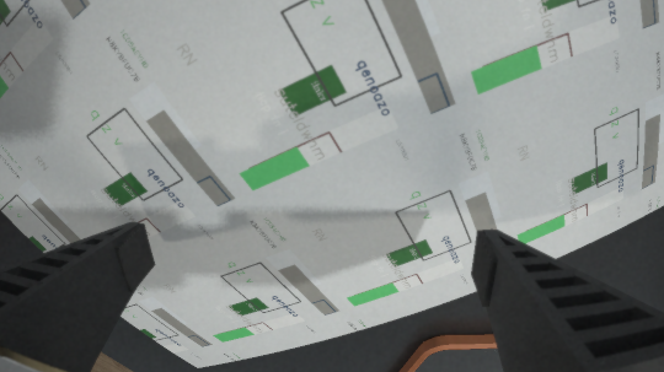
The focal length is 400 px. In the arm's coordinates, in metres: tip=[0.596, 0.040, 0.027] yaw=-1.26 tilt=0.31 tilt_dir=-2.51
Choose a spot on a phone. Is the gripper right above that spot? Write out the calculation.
Phone: pixel (450, 370)
Spot straight below the gripper: (302, 220)
Error right in the picture ~ 0.060 m
Error up in the picture ~ -0.105 m
Picture right, in the arm's axes = (cos(yaw), sin(yaw)) = (cos(-1.26), sin(-1.26)) = (0.306, -0.952)
Picture up, in the arm's axes = (-sin(yaw), cos(yaw)) = (0.952, 0.306)
Move = error right * picture right + error up * picture up = 0.060 * (0.306, -0.952) + (-0.105) * (0.952, 0.306) = (-0.082, -0.089) m
Target = tip + move = (0.596, 0.040) + (-0.082, -0.089) = (0.514, -0.049) m
Length of the move = sqrt((-0.082)**2 + (-0.089)**2) = 0.121 m
Lined up (within 0.02 m)? 0.121 >= 0.02, so no
